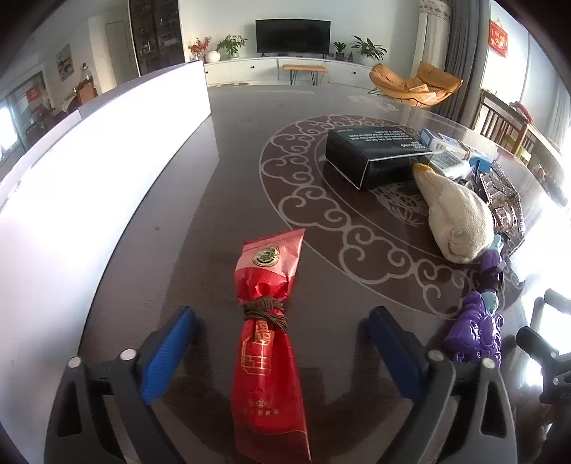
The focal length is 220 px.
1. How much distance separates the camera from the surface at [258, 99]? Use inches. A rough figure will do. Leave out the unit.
14
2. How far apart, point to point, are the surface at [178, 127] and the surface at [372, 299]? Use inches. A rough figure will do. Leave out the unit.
11
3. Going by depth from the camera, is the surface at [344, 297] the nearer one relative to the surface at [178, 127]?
yep
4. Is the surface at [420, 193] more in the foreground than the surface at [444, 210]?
nope
